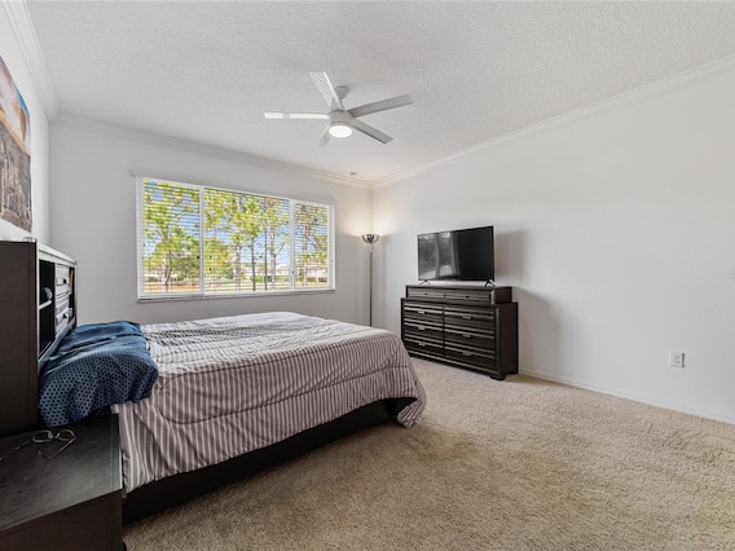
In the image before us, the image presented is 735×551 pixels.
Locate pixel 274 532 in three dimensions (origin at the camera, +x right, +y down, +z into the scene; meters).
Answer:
(-0.41, 1.14, 1.49)

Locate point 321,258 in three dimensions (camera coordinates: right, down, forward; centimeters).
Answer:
(-72, -27, 519)

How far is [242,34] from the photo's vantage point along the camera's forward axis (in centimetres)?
215

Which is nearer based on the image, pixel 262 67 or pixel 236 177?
pixel 262 67

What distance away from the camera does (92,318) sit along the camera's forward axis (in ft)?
10.9

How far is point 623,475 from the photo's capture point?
6.30 feet

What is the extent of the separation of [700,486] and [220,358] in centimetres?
265

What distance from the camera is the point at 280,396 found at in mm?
1889

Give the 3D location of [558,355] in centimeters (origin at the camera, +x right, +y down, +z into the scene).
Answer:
(198, 83, 353)

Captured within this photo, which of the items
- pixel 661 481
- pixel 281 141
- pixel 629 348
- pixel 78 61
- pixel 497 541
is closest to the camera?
pixel 497 541

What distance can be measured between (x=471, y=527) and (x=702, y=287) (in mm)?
2648

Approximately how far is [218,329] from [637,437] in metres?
3.19

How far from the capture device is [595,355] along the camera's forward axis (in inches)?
128

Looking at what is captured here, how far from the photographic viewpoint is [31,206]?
95.4 inches

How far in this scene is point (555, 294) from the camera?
11.6 ft

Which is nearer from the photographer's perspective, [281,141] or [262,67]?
[262,67]

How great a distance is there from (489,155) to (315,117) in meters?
2.40

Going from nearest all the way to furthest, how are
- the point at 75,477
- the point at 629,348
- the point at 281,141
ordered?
the point at 75,477
the point at 629,348
the point at 281,141

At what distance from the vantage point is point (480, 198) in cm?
419

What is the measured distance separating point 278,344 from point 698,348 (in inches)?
127

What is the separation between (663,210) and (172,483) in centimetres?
395

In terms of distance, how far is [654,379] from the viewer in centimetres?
292

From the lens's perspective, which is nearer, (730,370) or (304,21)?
(304,21)
